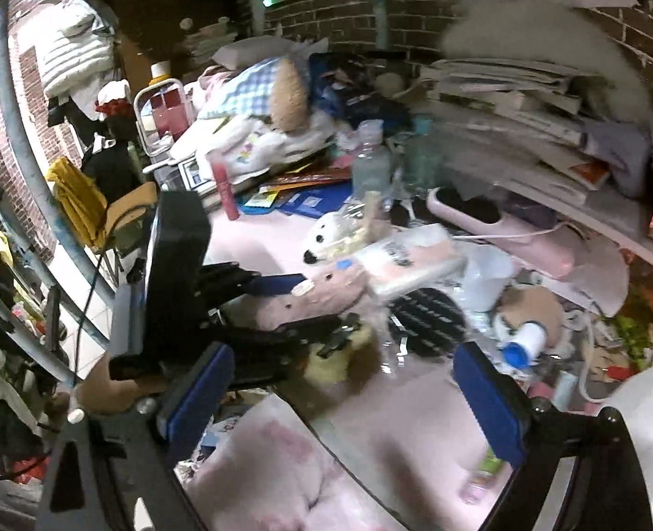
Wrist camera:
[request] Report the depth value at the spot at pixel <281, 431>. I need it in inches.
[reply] Seen from the camera, the spot at pixel <281, 431> lies at a depth of 12.9in.
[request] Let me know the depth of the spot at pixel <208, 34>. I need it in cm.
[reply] Along the camera's viewing axis, the spot at pixel <208, 34> is 88.3cm out.
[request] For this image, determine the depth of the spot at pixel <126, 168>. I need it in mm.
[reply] From the lens, the spot at pixel <126, 168> is about 1284mm away.
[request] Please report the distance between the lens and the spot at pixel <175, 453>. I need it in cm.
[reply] From the viewpoint of this photo, the spot at pixel <175, 453> is 6.4cm away.
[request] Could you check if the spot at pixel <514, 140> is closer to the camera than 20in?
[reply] yes
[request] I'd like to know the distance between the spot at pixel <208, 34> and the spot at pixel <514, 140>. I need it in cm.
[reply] In the real scene, the spot at pixel <208, 34> and the spot at pixel <514, 140> are separated by 129.8cm, point to point.
